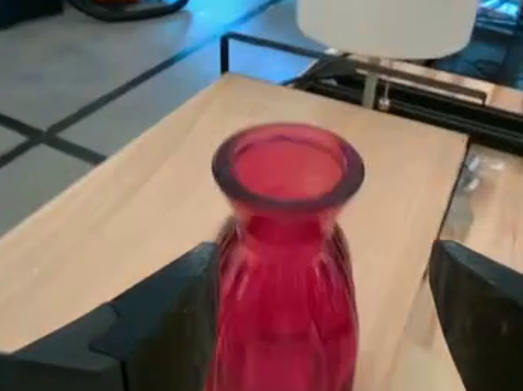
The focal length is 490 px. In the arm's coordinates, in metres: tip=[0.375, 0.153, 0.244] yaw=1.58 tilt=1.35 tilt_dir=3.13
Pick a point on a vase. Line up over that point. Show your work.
Vase: pixel (283, 264)
Spot straight below the gripper: (315, 372)
Error right in the image ≈ -0.010 m
Error up in the image ≈ 0.008 m
Image right, in the arm's axes = (cos(yaw), sin(yaw)) = (cos(1.58), sin(1.58)) = (-0.009, 1.000)
Image up, in the arm's axes = (-sin(yaw), cos(yaw)) = (-1.000, -0.009)
Move = error right × image right + error up × image up = -0.010 × (-0.009, 1.000) + 0.008 × (-1.000, -0.009) = (-0.008, -0.010) m
Goal = tip + move = (0.375, 0.153) + (-0.008, -0.010) = (0.367, 0.143) m
Length of the move = √((-0.008)² + (-0.010)²) = 0.013 m
Lined up before moving (within 0.02 m)? 0.013 < 0.02, so yes
